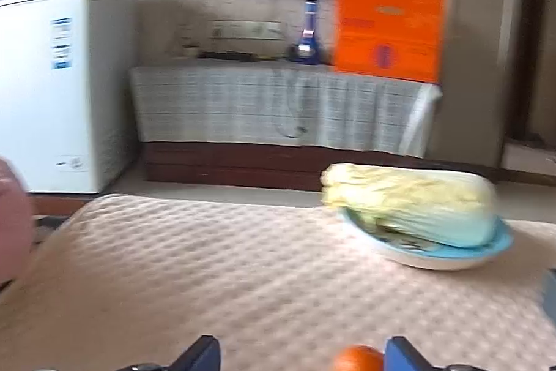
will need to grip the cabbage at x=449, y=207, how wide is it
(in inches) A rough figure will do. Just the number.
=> 3
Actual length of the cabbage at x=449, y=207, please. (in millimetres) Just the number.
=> 202
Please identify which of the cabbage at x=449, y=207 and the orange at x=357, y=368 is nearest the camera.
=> orange
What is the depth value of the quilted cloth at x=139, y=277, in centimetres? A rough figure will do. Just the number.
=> 43
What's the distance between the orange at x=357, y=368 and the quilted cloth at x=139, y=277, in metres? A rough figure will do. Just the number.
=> 0.24
